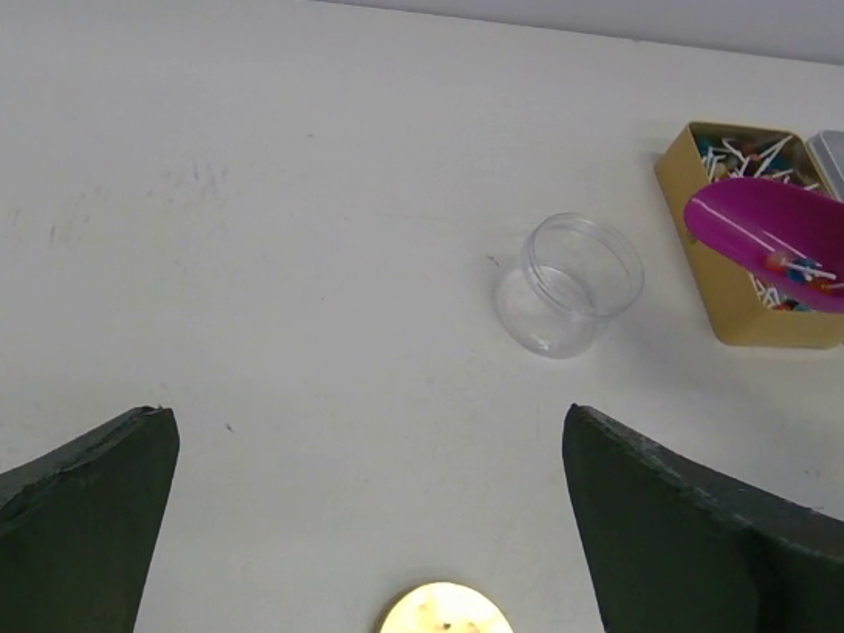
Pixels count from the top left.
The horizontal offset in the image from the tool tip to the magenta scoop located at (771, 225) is 23.5cm right.
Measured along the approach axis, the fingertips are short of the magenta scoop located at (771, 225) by 22.2cm.
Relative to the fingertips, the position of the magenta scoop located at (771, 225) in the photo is higher.
